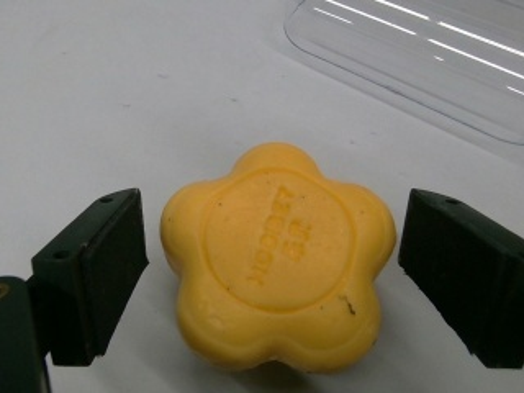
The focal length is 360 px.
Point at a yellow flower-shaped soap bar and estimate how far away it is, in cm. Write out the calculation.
Location: (277, 259)
Opposite edges: (166, 252), (387, 261)
Span in the image = √((387 - 166)² + (261 - 252)²) = 221 px
Physical span ≈ 5.8 cm
Distance = focal length × physical span / span in the image = 360 × 5.8 / 221 = 9.4 cm
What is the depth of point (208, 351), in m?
0.082
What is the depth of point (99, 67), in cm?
16.7
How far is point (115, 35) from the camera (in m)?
0.177
